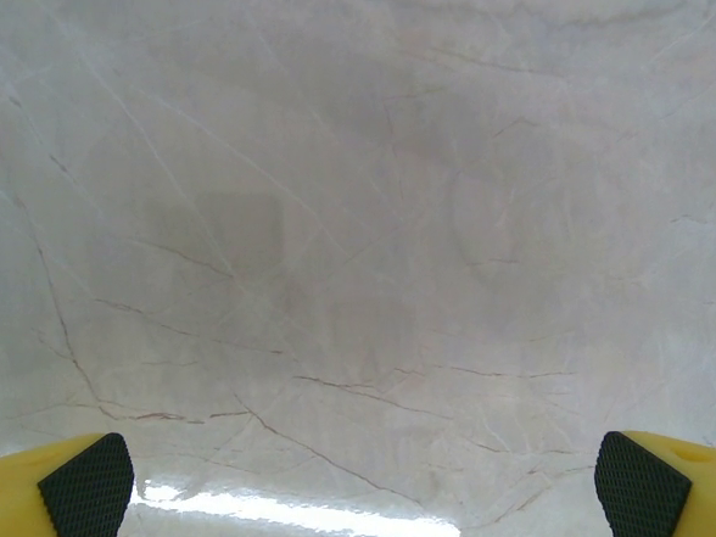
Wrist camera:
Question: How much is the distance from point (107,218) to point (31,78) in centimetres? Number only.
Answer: 3.5

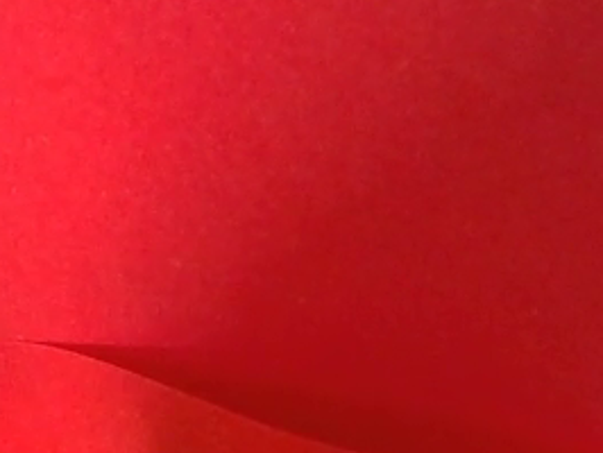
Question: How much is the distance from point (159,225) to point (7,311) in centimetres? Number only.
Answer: 2.9

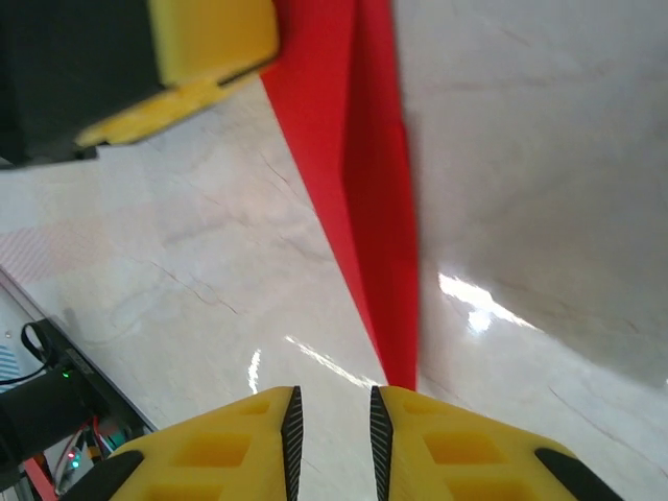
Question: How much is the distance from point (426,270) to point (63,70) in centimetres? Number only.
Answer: 10.4

